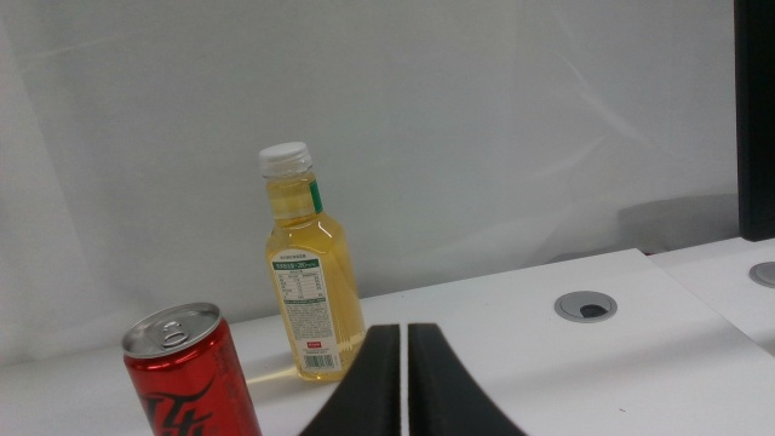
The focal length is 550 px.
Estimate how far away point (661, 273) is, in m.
0.56
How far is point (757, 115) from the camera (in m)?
0.38
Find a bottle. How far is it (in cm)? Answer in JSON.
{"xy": [308, 252], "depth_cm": 43.1}
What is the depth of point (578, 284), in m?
0.56
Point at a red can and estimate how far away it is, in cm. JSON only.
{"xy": [182, 362], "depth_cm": 30.7}
